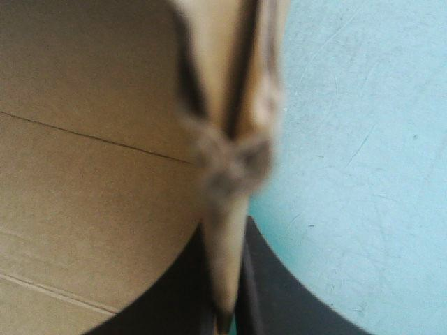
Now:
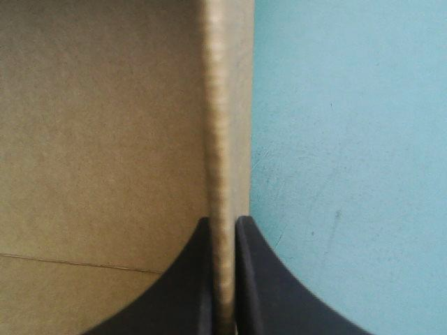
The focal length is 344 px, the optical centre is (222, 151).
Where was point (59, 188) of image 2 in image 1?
out of view
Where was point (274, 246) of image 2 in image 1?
[354, 153]
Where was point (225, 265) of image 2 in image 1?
moved
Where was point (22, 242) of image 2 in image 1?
out of view
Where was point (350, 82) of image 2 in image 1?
out of view
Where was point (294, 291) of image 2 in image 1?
on the gripper
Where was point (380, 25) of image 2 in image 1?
out of view
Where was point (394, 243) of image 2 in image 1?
out of view
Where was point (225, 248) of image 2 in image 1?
moved
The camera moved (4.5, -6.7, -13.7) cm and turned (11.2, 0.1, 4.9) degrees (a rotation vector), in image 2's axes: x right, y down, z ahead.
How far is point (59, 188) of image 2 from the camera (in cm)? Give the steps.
In image 1: out of view, so can't triangulate
Depth by eye ≈ 20.8 cm
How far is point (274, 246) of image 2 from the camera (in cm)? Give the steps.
In image 1: (354, 153)
Lens distortion: small
With the camera's turn undone = (354, 153) rotated by (-11.2, -0.1, -4.9) degrees = (358, 209)
Disparity in x = 358 - 274 = 84 px
Pixels from centre = 358 - 222 = 136 px
Depth = (focal length × move right - pixels from centre × move ahead) / disparity = (344 × 4.5 - 136 × (-13.7)) / 84 = (1548 - (-1863.2)) / 84 = 3411.2 / 84 = 40.6 cm
